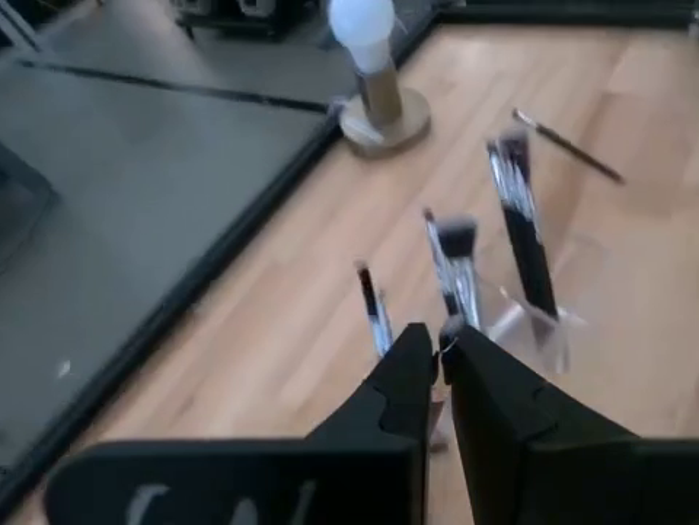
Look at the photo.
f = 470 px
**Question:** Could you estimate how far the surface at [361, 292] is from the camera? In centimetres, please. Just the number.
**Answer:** 39.2

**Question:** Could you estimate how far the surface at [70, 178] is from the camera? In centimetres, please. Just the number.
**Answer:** 268.7

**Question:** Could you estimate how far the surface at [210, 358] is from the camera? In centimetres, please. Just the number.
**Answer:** 40.3

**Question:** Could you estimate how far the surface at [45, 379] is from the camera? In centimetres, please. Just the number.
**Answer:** 178.6

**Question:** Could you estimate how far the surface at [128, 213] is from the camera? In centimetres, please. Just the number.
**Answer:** 230.1

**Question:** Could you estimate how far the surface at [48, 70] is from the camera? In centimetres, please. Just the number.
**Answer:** 393.2

